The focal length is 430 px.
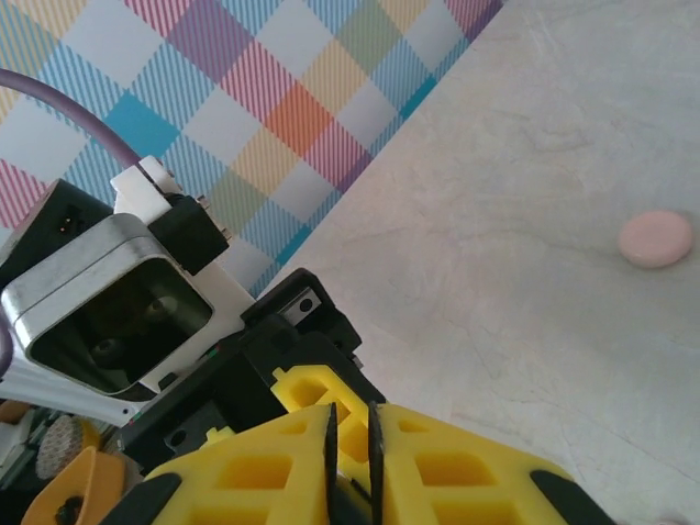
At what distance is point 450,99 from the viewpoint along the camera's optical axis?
2.174ft

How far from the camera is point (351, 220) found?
2.225 feet

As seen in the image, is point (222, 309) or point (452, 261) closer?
point (222, 309)

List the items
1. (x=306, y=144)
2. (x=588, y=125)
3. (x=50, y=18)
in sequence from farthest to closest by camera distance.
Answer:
(x=306, y=144) > (x=50, y=18) > (x=588, y=125)

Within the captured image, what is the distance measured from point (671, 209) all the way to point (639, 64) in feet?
0.646

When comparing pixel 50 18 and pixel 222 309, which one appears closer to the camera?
pixel 222 309

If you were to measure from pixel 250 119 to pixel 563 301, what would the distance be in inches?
20.43

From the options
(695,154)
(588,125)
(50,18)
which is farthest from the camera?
(50,18)

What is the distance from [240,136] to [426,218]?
328 millimetres

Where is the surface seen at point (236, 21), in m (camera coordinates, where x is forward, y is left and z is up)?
(0.607, 0.160, 0.342)

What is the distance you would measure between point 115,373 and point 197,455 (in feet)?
0.255

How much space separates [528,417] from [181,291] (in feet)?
1.071

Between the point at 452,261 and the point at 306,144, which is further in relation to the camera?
the point at 306,144

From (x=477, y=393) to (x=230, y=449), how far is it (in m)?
0.366

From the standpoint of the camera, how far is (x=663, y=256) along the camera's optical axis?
0.341 m

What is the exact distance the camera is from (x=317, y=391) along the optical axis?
142mm

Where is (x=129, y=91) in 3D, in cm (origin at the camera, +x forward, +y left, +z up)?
(59.1, 30.6, 23.7)

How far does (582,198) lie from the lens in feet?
1.395

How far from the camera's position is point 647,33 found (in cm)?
47.4

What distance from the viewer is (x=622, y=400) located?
0.319 metres

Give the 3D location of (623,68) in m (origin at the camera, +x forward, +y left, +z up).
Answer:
(0.472, -0.299, 0.212)

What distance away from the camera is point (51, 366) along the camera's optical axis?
11.3cm

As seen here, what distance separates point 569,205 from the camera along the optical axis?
1.415 ft
